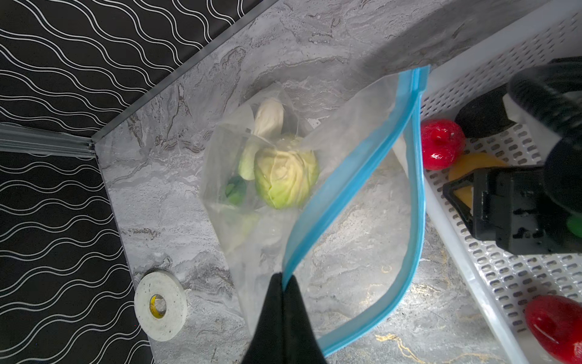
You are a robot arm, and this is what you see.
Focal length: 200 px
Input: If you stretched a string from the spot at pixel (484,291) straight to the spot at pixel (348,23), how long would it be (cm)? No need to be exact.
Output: Approximately 37cm.
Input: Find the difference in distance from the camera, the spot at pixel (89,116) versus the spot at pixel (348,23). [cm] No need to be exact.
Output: Approximately 13cm.
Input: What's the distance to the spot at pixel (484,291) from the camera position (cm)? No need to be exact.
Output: Approximately 18cm.
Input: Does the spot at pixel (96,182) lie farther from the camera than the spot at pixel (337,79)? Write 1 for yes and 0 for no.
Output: 1
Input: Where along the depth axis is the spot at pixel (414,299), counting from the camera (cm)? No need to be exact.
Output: Approximately 29cm.
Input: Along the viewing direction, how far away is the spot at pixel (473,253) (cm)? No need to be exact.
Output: Approximately 27cm.
